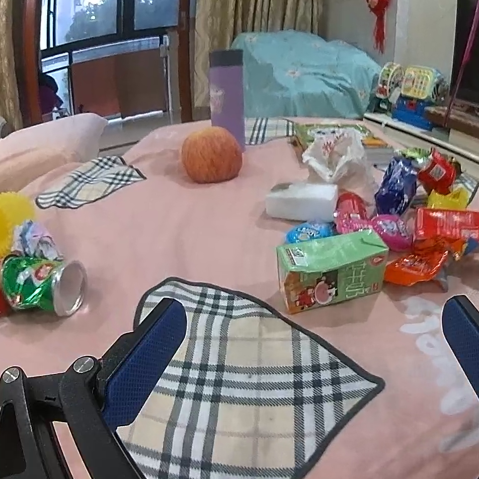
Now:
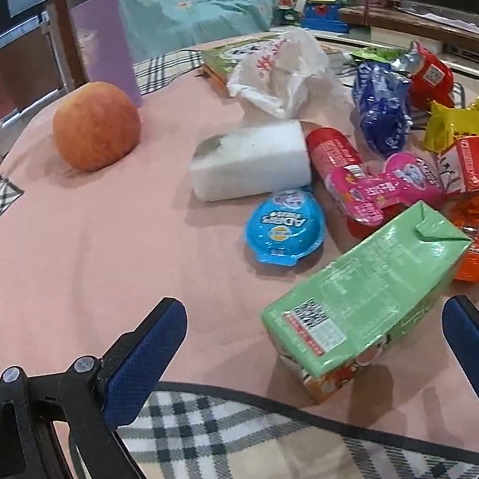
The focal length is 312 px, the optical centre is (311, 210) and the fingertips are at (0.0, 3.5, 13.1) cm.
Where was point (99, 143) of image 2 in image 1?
[212, 166]
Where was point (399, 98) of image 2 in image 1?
[405, 184]
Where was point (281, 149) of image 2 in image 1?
[319, 196]
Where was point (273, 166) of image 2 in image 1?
[312, 205]
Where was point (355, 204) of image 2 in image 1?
[343, 227]
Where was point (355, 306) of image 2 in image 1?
[317, 257]
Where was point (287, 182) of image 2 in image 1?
[318, 217]
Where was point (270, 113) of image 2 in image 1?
[322, 178]
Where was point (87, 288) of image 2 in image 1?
[184, 241]
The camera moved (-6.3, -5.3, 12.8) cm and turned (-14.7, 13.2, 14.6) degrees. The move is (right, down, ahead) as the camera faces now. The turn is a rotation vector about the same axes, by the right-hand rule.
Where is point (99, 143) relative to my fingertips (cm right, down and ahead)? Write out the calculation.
Same point in image 1: (212, 166)
Lens distortion: too large to triangulate
Depth by eye ≈ 23.0 cm
Right of the camera ≈ -19.3 cm
Down from the camera ≈ -6.1 cm
From the fingertips = (right, down, depth) − fingertips = (-19.3, -6.1, 23.0) − (0.0, 3.5, 13.1) = (-19.3, -9.6, 9.9) cm
Between the fingers? no
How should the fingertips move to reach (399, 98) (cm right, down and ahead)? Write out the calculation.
Same point in image 1: (405, 184)
Lens distortion: large, but it has little effect on this depth
Corrected for the turn = (405, 184) rotated by (14.7, -13.2, -14.6) degrees = (314, 88)
Shift in x = 314 − 399 = -85 px
Pixels from centre = 314 − 311 = 3 px
Depth = (focal length × move right − pixels from centre × move ahead) ÷ shift = (312 × (-6.3) − 3 × 12.8) ÷ (-85) = (-1965.6 − 38.4) ÷ (-85) = -2004 ÷ (-85) = 23.6 cm
Right of the camera ≈ 7.2 cm
Down from the camera ≈ -9.2 cm
From the fingertips = (right, down, depth) − fingertips = (7.2, -9.2, 23.6) − (0.0, 3.5, 13.1) = (7.2, -12.7, 10.5) cm
Between the fingers? no
